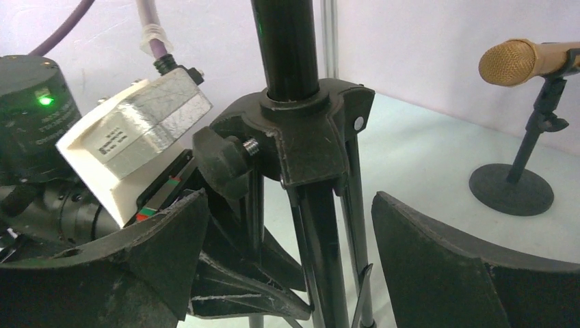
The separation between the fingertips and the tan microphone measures 29.9 cm.
